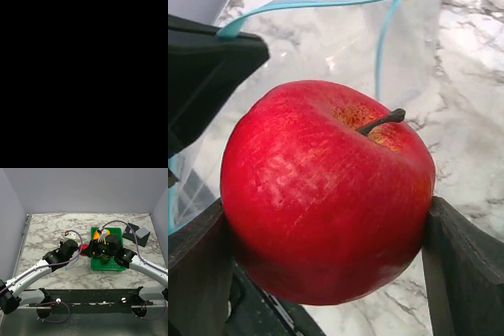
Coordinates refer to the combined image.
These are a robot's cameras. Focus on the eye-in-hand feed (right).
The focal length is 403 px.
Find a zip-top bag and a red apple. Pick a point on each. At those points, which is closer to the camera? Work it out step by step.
Zip-top bag: at (320, 44), depth ~ 48.6 cm
Red apple: at (325, 184), depth ~ 10.7 cm
Comparison: 10.7 < 48.6
Closer to the camera: red apple
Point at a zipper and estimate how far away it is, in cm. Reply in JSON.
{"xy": [311, 5], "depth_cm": 49.9}
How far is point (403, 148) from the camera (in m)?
0.132
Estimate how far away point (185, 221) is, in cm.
54.8
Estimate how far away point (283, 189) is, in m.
0.106
